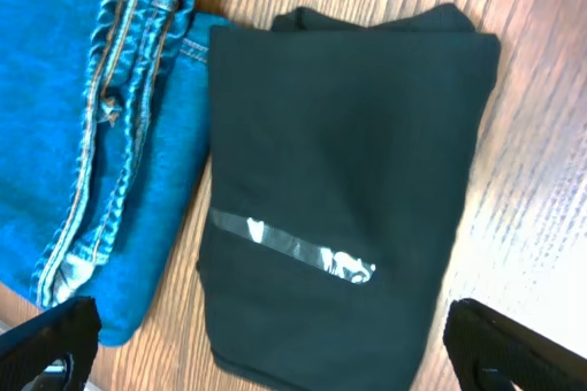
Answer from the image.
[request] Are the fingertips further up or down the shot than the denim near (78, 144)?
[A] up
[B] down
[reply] [B]
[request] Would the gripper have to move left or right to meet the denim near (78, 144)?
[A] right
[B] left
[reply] [B]
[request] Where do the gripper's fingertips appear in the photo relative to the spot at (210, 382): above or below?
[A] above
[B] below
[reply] [A]
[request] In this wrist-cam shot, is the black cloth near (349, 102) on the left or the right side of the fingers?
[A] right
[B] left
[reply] [A]
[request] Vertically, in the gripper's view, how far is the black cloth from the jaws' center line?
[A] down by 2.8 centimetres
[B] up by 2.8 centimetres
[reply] [B]
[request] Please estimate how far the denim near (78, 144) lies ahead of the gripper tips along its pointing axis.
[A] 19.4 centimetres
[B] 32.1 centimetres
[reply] [A]
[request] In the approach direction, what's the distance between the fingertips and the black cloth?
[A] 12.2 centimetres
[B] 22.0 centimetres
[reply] [A]
